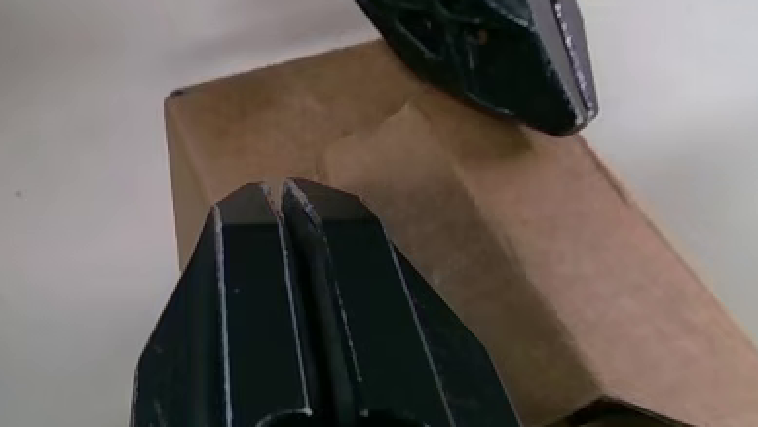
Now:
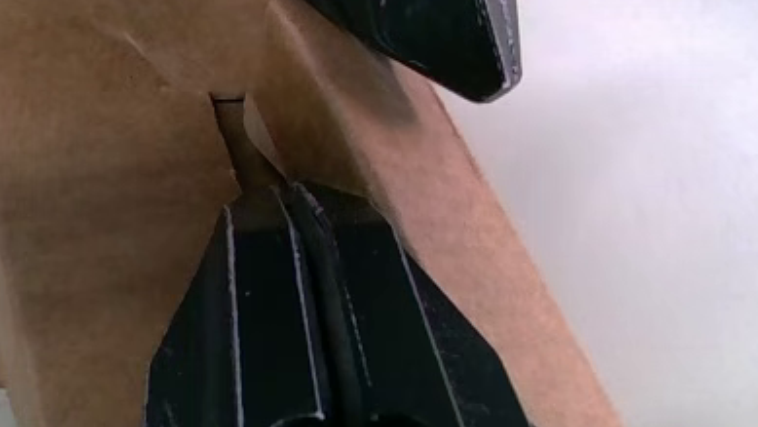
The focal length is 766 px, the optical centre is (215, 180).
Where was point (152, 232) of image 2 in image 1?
hidden
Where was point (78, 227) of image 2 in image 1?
hidden
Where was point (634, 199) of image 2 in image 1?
out of view
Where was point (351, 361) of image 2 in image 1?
on the gripper
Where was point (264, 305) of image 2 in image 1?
on the gripper
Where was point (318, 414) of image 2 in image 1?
on the gripper
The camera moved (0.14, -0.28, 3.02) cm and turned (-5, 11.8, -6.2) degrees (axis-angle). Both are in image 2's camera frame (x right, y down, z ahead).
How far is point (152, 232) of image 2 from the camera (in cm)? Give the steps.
Same point in image 1: hidden, so can't triangulate
Depth by eye ≈ 10.0 cm
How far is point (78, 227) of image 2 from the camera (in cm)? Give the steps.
Same point in image 1: hidden, so can't triangulate
Depth by eye ≈ 9.9 cm
